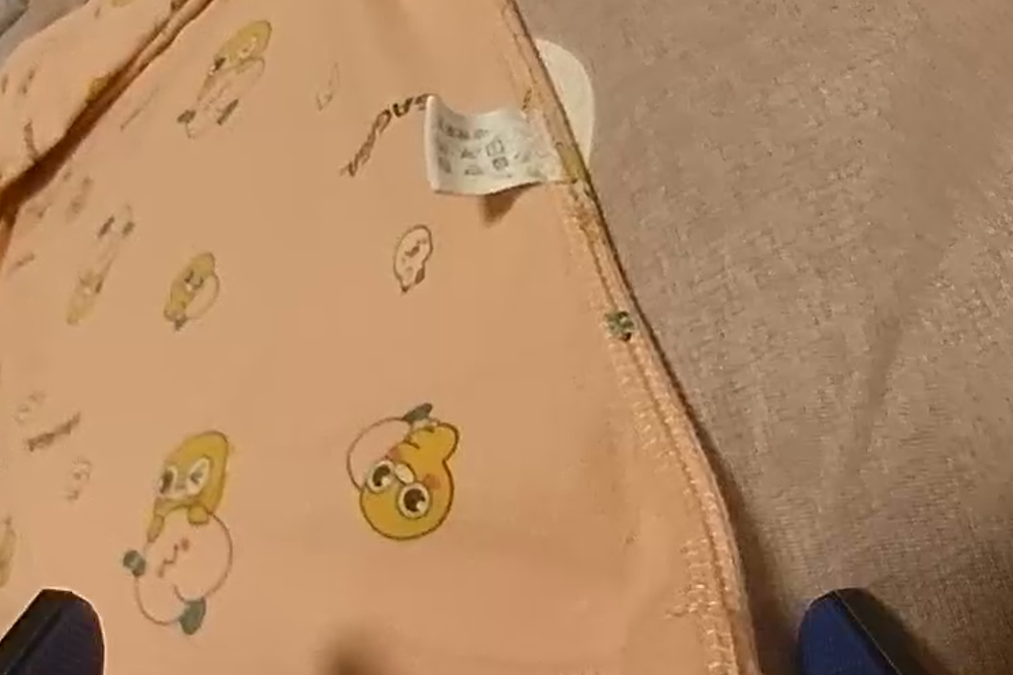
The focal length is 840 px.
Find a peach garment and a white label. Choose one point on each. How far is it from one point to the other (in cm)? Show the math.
Peach garment: pixel (358, 453), depth ~ 15.1 cm
White label: pixel (471, 151), depth ~ 14.9 cm
Difference in the image plane ~ 5.8 cm
Depth difference = 15.1 - 14.9 = 0.2 cm
Distance = sqrt(difference in the image plane**2 + depth difference**2) = sqrt(5.8**2 + 0.2**2) = 5.8 cm
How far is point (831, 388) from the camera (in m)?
0.101
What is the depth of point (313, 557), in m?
0.150
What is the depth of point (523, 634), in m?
0.116
